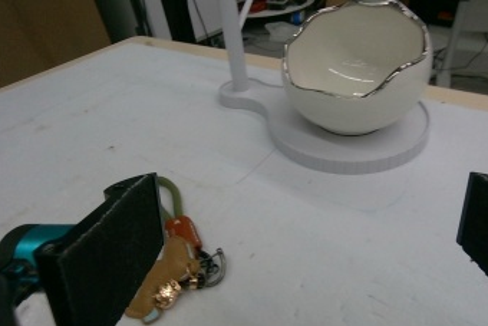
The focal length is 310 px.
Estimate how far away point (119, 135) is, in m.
0.364
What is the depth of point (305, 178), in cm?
28.5
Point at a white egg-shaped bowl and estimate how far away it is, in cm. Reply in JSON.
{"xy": [356, 63], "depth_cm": 33.3}
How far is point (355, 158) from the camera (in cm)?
28.0
